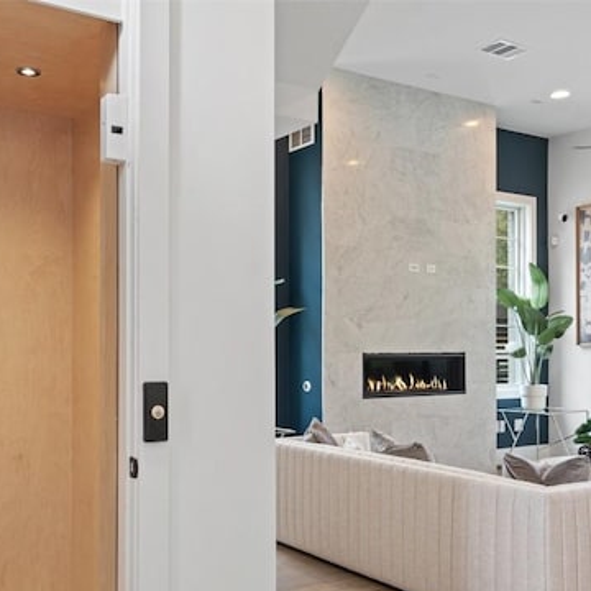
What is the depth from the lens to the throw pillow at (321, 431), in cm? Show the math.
Opposite edges: (313, 417), (338, 446)
Physical size across the line of sight ≈ 23.3 cm
Apparent size = √((338 - 313)² + (446 - 417)²) = 38 px
Focal length ≈ 760 px
Distance = focal length × physical size / apparent size = 760 × 23.3 / 38 = 466.0 cm
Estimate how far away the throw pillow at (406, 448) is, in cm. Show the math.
Opposite edges: (370, 440), (431, 456)
Physical size across the line of sight ≈ 34.4 cm
Apparent size = √((431 - 370)² + (456 - 440)²) = 63 px
Distance = focal length × physical size / apparent size = 760 × 34.4 / 63 = 415.0 cm
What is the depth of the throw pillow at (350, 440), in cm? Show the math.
Opposite edges: (336, 439), (371, 439)
Physical size across the line of sight ≈ 22.8 cm
Apparent size = 371 - 336 = 35 px
Distance = focal length × physical size / apparent size = 760 × 22.8 / 35 = 495.1 cm
